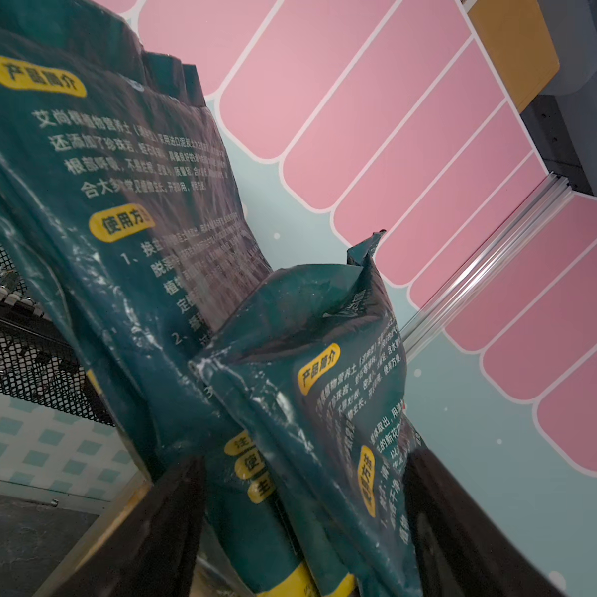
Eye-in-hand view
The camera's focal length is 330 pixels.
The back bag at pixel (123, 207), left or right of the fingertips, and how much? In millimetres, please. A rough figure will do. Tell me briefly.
Something like 65 millimetres left.
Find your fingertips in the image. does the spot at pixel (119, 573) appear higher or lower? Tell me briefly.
The spot at pixel (119, 573) is lower in the image.
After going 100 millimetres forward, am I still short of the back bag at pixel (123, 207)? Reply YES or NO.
NO.
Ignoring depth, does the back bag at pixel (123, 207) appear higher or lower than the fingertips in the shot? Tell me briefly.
In the shot, the back bag at pixel (123, 207) appears higher than the fingertips.
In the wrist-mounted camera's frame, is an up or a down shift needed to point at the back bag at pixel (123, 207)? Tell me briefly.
Up in the wrist-cam view.
